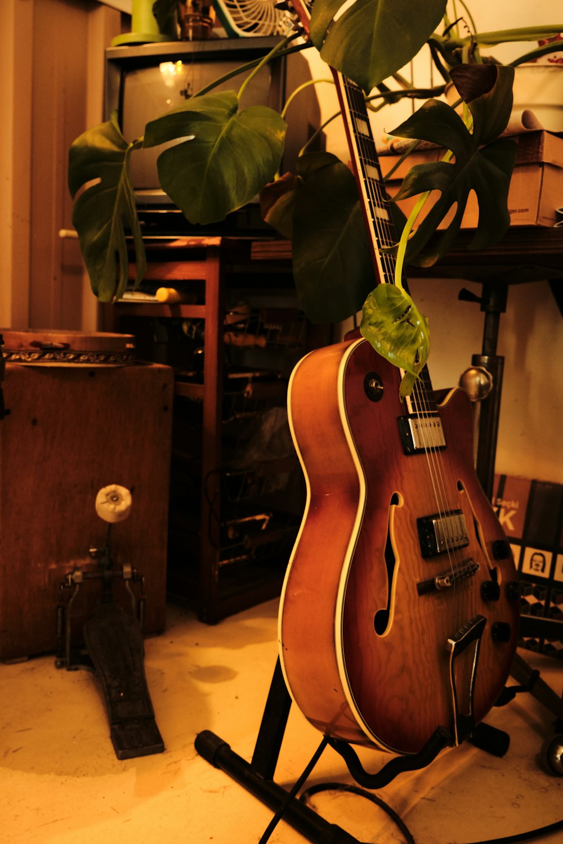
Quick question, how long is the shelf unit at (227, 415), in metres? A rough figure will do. approx. 0.66 metres
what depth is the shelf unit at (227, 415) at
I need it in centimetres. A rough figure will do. approx. 203 centimetres
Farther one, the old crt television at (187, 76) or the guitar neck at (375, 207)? the old crt television
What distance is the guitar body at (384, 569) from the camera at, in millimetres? approx. 1326 millimetres
